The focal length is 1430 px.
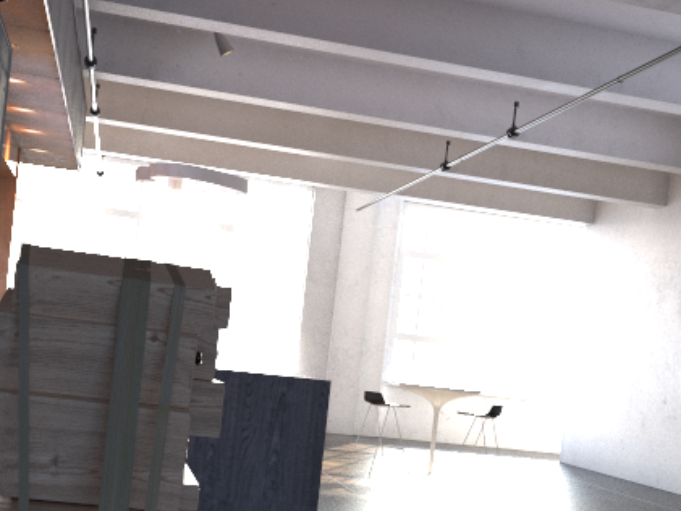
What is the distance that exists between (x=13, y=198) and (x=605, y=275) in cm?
870

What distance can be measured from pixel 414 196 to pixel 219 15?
924 cm

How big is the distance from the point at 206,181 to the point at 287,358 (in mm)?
8421

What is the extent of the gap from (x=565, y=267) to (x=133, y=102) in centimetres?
914

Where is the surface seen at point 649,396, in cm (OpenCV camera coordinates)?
(377, 171, 1729)

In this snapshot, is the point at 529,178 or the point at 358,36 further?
the point at 529,178

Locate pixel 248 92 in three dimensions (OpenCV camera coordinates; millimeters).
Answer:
(-830, -1500, 14012)

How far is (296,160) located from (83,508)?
16468mm

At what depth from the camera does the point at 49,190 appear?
2203cm

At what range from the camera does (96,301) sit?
3.60 meters

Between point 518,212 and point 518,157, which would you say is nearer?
point 518,157

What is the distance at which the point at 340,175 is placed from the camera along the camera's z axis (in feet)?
65.4

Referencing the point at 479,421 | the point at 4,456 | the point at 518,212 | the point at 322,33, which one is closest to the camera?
the point at 4,456

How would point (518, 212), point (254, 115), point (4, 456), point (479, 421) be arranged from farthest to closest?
point (479, 421), point (518, 212), point (254, 115), point (4, 456)

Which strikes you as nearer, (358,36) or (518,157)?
(358,36)

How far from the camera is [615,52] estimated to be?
11516 millimetres

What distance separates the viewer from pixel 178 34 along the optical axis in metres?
13.9

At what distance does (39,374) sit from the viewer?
3.57 m

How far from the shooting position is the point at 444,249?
76.1 ft

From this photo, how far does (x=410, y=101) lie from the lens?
14234 millimetres

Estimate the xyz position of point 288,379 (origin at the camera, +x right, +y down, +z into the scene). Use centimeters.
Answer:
(-30, 74, 865)

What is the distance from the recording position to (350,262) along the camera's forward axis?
2253 centimetres

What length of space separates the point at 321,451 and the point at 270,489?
1.20ft
